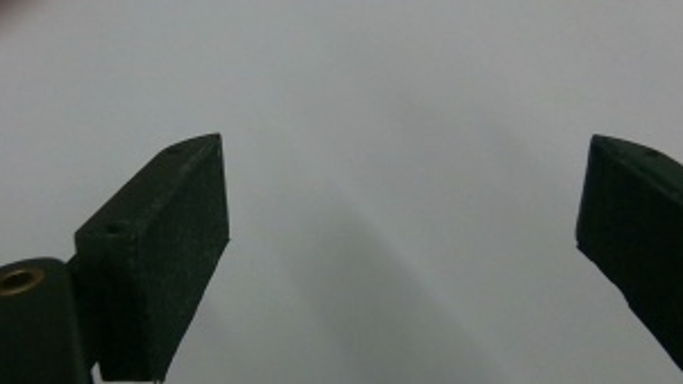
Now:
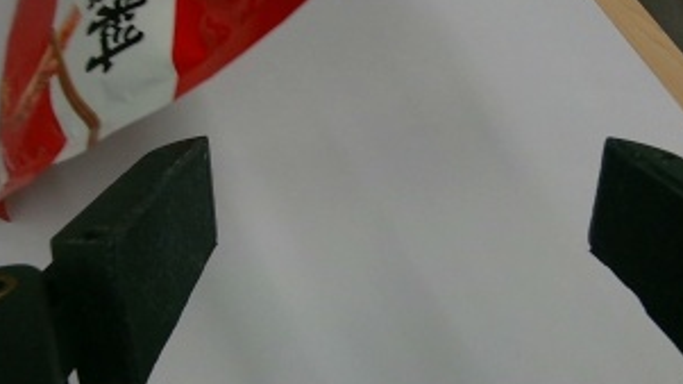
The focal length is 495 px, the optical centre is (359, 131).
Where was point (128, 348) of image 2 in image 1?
on the gripper
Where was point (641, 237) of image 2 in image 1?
on the gripper
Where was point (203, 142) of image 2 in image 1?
on the gripper
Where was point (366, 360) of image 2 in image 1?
[470, 244]
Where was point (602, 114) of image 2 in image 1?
out of view
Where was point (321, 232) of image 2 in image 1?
[372, 99]
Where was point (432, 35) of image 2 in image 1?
out of view
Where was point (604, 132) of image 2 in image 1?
out of view
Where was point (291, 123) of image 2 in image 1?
out of view
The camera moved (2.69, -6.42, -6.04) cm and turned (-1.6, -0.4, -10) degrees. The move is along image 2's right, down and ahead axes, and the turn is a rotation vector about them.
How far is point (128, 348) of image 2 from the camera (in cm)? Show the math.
Same point in image 1: it moves with the camera, so can't triangulate
Depth ≈ 6.7 cm
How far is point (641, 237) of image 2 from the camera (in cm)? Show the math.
Same point in image 1: it moves with the camera, so can't triangulate
Depth ≈ 8.4 cm
